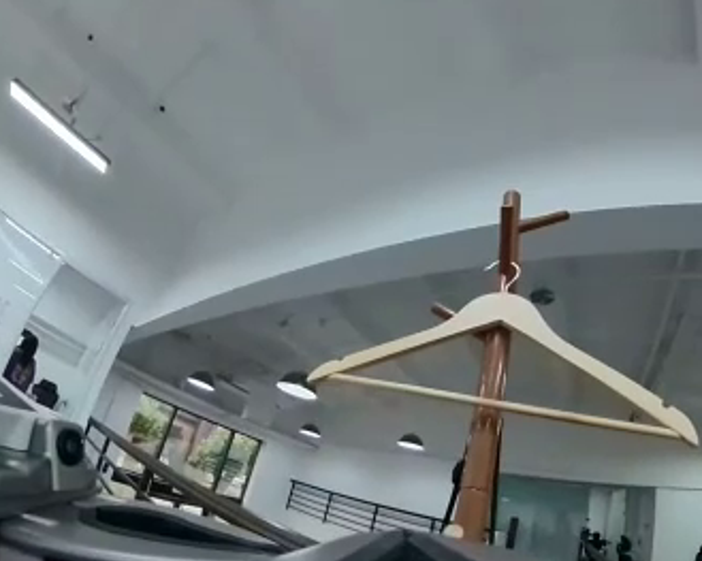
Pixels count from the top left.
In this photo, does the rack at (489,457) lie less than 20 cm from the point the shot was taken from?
No.

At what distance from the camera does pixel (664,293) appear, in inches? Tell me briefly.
In camera coordinates, pixel (664,293) has a depth of 88.1 in.

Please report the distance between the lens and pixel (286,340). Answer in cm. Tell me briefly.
Seen from the camera, pixel (286,340) lies at a depth of 506.0 cm.

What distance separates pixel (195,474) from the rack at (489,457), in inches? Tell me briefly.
The segment joining pixel (195,474) and the rack at (489,457) has a length of 308.6 in.

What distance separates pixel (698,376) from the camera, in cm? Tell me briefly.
Pixel (698,376) lies at roughly 262.5 cm from the camera.

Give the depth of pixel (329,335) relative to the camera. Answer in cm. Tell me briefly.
Measured from the camera, pixel (329,335) is 469.6 cm away.

